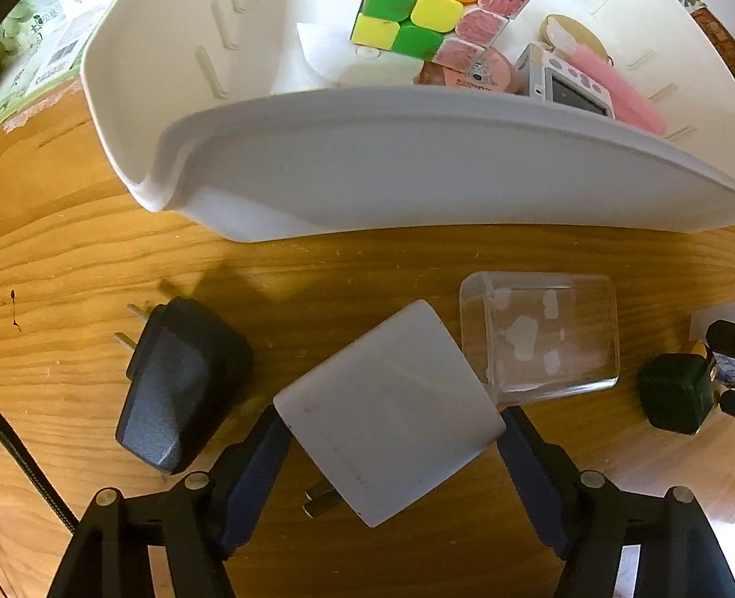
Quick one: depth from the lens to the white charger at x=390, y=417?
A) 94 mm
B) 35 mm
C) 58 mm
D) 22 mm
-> A) 94 mm
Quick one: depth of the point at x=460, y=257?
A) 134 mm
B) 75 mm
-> A) 134 mm
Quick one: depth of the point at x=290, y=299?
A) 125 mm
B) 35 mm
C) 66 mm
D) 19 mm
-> A) 125 mm
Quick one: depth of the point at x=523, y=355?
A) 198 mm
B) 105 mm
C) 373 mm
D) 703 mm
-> B) 105 mm
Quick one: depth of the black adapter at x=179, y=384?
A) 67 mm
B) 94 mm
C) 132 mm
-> B) 94 mm
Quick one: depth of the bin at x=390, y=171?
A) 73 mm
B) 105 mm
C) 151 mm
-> A) 73 mm
